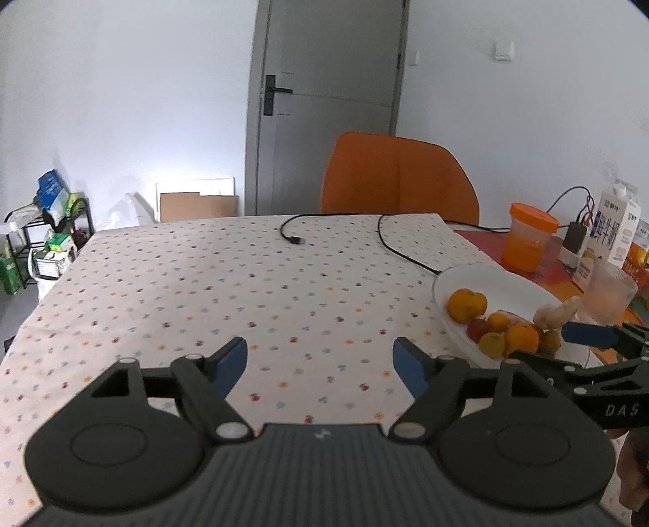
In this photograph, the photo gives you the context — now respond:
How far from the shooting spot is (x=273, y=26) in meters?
1.195

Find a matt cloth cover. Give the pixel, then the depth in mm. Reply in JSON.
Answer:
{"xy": [203, 292], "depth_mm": 324}

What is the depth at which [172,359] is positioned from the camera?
0.771 feet

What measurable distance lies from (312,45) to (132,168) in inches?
47.46

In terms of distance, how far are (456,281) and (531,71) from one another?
38.85 inches

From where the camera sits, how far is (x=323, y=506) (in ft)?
0.126

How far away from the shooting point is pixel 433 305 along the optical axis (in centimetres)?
34.7

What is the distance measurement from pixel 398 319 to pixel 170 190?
5.200 feet

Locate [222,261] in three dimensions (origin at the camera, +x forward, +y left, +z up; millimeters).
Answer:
(386, 133, 12)

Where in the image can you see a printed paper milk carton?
(617, 227)

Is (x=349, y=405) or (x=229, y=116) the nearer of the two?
(x=349, y=405)

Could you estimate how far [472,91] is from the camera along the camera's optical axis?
39.99 inches

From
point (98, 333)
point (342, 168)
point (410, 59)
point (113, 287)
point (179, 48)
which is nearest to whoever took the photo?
point (98, 333)

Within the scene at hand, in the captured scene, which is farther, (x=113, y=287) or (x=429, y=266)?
(x=429, y=266)

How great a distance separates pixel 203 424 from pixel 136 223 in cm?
156.4

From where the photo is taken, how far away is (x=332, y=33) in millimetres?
1286

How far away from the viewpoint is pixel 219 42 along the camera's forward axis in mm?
1186

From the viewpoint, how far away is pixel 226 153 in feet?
4.976

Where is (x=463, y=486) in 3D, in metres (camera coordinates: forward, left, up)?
(0.040, -0.025, -0.039)
